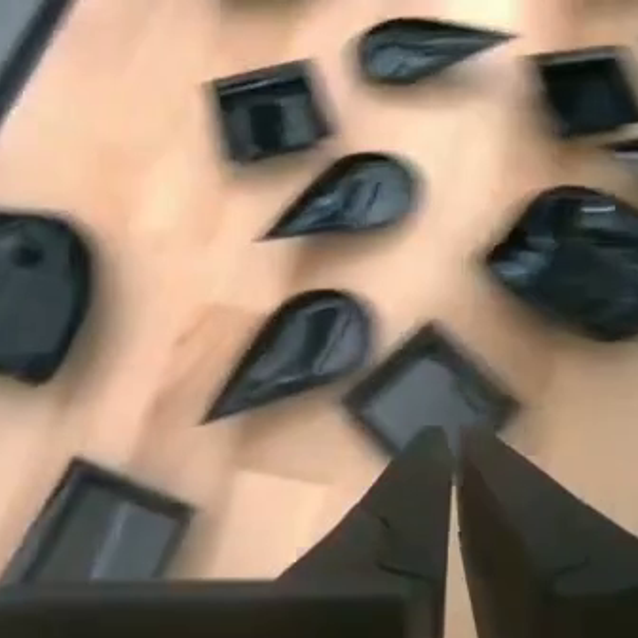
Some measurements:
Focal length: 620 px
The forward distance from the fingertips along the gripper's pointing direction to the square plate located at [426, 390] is seven inches.
